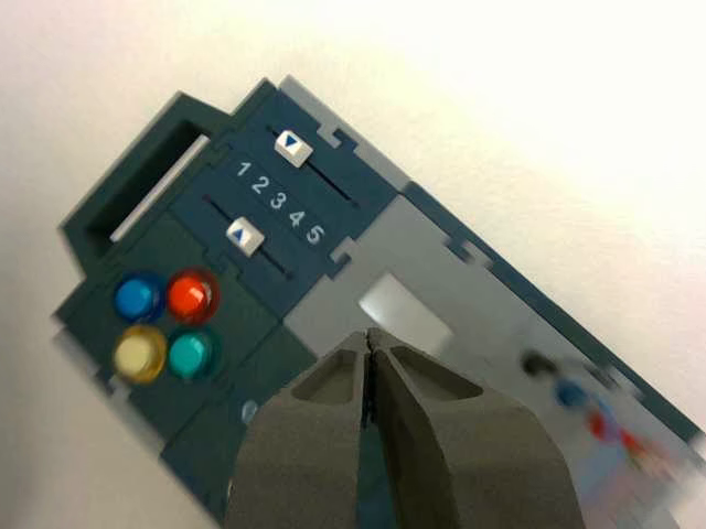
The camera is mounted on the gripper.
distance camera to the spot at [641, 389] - 10 inches
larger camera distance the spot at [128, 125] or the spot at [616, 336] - the spot at [128, 125]
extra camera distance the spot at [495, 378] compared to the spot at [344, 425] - 7 inches
